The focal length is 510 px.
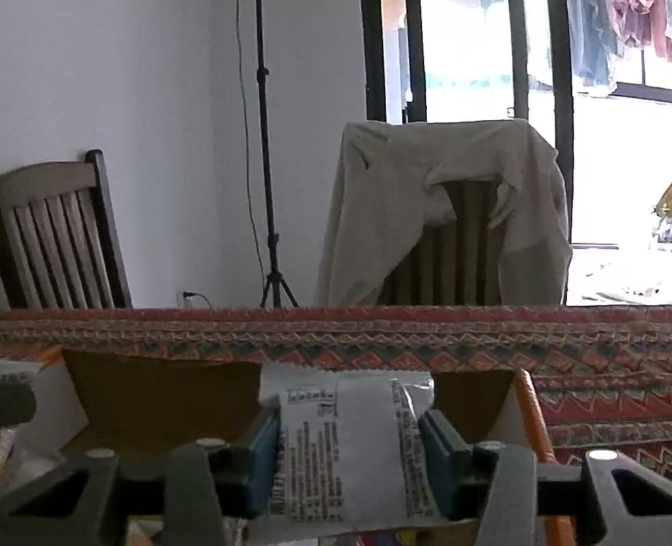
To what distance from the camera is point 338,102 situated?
5.955 ft

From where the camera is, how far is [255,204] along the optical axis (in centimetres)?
181.2

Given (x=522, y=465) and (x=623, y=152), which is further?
(x=623, y=152)

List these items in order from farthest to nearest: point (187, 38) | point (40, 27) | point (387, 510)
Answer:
1. point (187, 38)
2. point (40, 27)
3. point (387, 510)

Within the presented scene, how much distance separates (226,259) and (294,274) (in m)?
0.278

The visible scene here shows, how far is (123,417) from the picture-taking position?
343 millimetres

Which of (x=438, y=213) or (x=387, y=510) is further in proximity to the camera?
(x=438, y=213)

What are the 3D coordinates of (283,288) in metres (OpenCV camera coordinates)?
(-0.190, 0.055, 1.816)

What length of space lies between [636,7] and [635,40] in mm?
354

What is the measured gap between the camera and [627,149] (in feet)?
10.152

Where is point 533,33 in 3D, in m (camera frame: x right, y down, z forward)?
(0.770, -0.963, 1.751)

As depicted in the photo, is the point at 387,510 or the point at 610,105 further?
the point at 610,105

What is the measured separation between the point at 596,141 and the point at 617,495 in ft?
11.850

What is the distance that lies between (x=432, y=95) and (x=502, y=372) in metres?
1.787

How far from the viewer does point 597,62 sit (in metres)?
2.061

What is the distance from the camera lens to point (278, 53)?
1750 mm

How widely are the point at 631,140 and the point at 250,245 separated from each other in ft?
9.197

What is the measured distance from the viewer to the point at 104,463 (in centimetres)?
8.0

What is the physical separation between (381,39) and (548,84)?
67.4 centimetres

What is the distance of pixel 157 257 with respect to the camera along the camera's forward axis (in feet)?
4.791

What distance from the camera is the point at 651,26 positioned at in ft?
7.934

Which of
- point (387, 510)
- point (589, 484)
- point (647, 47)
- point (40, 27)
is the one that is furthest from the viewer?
point (647, 47)

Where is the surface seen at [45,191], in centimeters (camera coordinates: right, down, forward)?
(-59.5, -17.4, 91.1)
